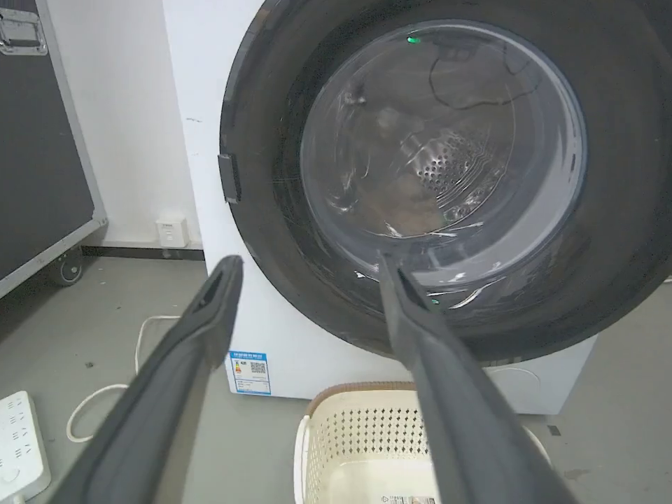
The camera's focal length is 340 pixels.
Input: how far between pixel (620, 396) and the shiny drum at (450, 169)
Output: 62.6cm.
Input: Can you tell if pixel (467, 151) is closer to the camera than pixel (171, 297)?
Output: Yes.
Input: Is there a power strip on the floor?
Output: Yes, a white power strip is on the floor at the left.
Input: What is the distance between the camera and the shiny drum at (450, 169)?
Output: 47.1cm.
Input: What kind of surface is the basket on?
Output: The basket is on a plain grey floor.
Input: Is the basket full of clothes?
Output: No, the visible part of the basket has no clothes in it.
